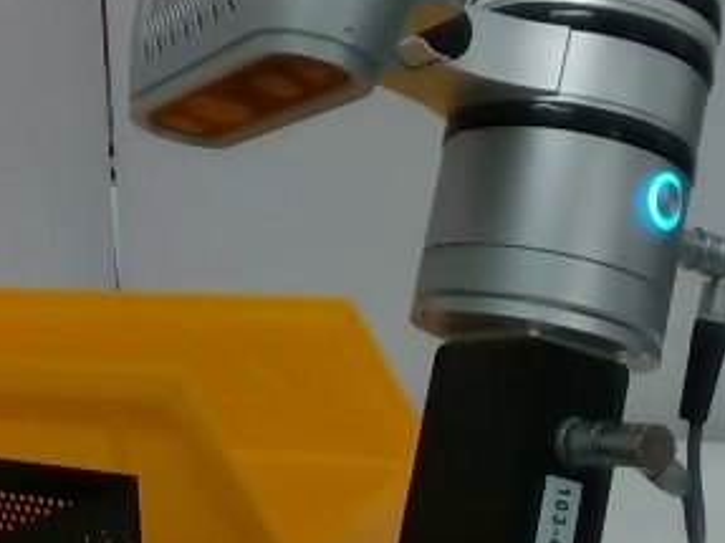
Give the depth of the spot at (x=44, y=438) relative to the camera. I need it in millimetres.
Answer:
roughly 480mm
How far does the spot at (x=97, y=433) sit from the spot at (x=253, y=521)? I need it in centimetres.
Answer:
roughly 5.8cm
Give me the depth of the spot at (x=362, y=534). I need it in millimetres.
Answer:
roughly 504mm
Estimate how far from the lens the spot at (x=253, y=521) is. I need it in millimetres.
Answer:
roughly 452mm
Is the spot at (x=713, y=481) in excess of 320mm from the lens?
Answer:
yes
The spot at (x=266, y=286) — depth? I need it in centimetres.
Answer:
roughly 91.7cm
